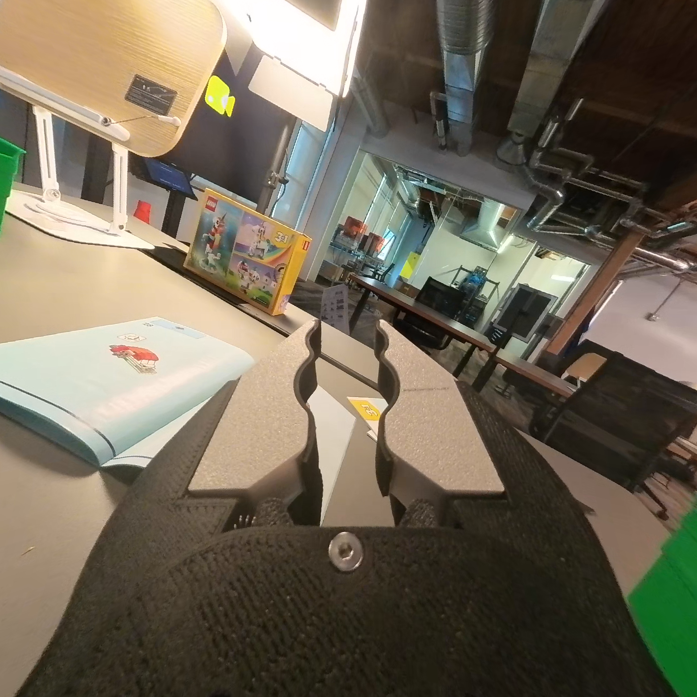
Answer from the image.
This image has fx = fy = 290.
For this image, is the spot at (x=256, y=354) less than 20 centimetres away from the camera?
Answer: No
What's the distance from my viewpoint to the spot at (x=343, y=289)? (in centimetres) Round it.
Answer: 248
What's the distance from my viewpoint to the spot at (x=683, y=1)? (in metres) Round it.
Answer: 2.13
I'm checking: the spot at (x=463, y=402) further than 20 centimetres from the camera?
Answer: No
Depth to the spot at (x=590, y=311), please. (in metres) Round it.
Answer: 4.24
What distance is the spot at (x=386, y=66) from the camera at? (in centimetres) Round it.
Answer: 380
